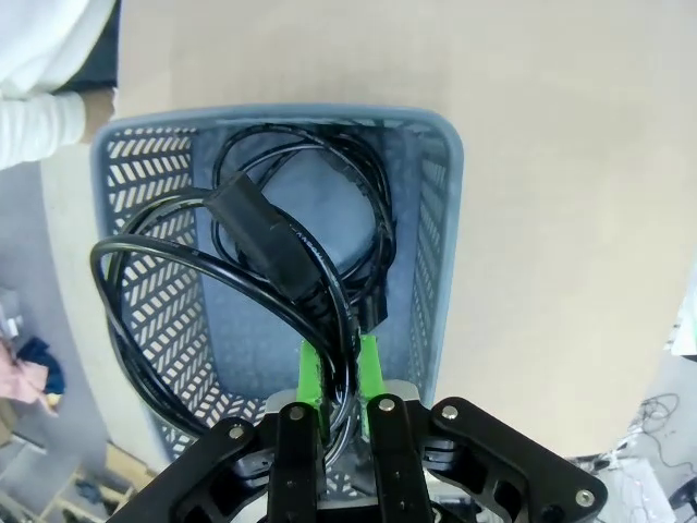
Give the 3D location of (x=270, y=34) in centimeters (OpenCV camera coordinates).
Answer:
(-6.6, -19.4, 28.5)

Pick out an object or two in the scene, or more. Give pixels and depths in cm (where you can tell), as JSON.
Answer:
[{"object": "basket", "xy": [442, 250], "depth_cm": 21.0}, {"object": "black cable", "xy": [272, 234]}]

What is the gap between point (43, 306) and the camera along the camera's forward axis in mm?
1625

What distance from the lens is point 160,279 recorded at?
0.302 m

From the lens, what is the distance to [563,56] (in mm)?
262

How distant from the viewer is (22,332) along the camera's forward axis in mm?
1674

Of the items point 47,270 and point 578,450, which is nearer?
point 578,450

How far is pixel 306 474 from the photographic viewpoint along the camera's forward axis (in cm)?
8.2

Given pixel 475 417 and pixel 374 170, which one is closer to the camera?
pixel 475 417

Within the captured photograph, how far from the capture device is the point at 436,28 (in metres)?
0.270

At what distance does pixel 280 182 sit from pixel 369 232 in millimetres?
88

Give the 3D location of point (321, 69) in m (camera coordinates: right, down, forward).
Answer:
(-0.023, -0.161, 0.293)

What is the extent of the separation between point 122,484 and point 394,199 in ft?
9.317

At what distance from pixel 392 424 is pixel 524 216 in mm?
271

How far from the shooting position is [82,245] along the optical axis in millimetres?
1449

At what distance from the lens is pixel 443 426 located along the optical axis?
3.96 inches

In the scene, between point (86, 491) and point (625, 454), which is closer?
point (625, 454)

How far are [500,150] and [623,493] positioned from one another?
1950 mm
